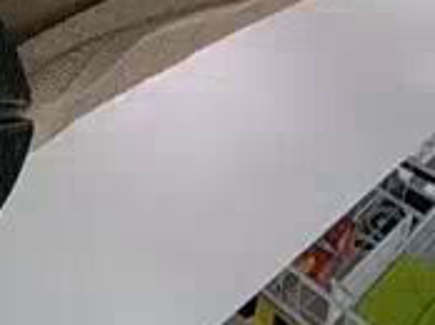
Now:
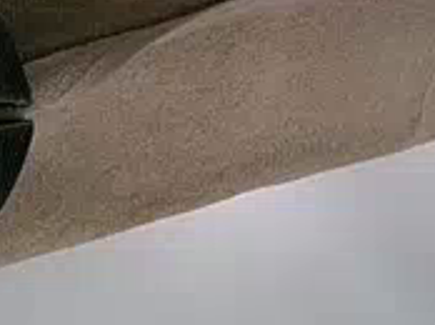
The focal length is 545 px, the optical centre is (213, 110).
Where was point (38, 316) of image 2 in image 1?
[34, 174]
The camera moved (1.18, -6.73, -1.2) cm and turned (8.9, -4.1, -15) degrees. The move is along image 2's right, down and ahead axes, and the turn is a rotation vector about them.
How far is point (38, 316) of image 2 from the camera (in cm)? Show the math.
Match in image 1: (34, 174)
Lens distortion: small
Corrected for the turn = (34, 174) rotated by (-8.9, 4.1, 15) degrees = (51, 214)
Parallax in y = 214 - 316 = -102 px
Pixels from centre = 214 - 110 = 104 px
Depth = (focal length · move down - pixels from centre · move ahead) / parallax = (545 · (-6.73) - 104 · (-1.2)) / (-102) = (-3667.85 - (-124.8)) / (-102) = -3543.05 / (-102) = 34.7 cm
